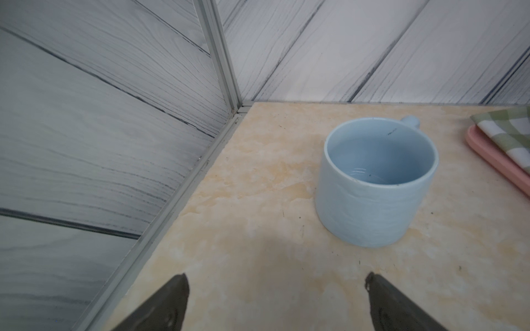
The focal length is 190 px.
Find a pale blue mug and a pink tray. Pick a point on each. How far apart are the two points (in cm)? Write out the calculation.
Pale blue mug: at (373, 186), depth ≈ 14.0 cm
Pink tray: at (487, 149), depth ≈ 24.0 cm
Gap in the image plane ≈ 20.9 cm
Depth gap = 24.0 - 14.0 = 10.0 cm
Distance = √(gap in the image plane² + depth gap²) = √(20.9² + 10.0²) = 23.2 cm
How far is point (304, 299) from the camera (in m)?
0.17
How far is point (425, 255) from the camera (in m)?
0.18
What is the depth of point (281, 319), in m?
0.16
